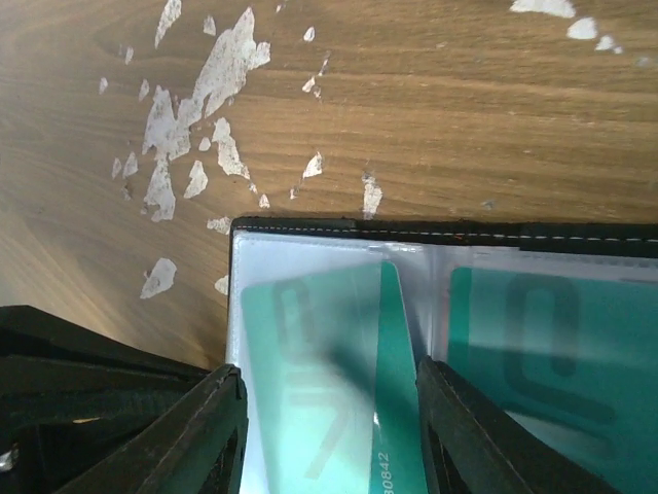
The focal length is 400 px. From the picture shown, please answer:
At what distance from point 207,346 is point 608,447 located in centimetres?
13.6

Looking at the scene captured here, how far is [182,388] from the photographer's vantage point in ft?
0.445

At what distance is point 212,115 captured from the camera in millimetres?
160

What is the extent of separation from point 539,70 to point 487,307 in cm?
5.2

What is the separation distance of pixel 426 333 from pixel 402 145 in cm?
4.9

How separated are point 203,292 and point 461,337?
0.111m

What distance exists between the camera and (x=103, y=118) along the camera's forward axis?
0.228 metres

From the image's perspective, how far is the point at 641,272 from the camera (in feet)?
0.237

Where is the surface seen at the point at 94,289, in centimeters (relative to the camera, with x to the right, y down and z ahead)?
(-14.2, 2.5, 24.0)

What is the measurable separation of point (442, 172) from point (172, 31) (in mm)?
150

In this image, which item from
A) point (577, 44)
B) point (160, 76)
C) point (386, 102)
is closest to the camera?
point (577, 44)

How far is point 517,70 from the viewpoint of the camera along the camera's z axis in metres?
0.088

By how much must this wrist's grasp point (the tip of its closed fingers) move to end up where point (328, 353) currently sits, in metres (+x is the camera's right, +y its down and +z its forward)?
(-0.001, -0.004, 0.016)

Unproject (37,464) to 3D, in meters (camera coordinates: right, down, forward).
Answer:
(-0.092, 0.068, 0.125)

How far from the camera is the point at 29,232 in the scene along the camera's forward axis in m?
0.324

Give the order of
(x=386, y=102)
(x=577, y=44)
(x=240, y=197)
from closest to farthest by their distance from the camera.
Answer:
(x=577, y=44) < (x=386, y=102) < (x=240, y=197)

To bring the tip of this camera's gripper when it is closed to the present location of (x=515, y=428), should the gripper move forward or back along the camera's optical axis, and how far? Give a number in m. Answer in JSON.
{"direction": "back", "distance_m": 0.033}

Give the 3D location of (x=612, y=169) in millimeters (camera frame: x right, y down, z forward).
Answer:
(55, -15, 77)

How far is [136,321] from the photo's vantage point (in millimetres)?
204

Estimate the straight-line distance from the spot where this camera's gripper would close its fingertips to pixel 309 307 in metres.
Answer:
0.027

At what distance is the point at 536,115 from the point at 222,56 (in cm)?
12.1

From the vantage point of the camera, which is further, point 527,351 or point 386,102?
point 386,102

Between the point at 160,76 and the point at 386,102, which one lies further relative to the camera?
the point at 160,76

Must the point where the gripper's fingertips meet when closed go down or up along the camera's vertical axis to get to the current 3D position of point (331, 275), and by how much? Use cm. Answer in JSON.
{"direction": "up", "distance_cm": 2.6}

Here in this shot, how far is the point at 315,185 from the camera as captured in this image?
0.412ft

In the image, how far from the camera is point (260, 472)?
0.418 ft

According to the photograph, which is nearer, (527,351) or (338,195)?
(527,351)
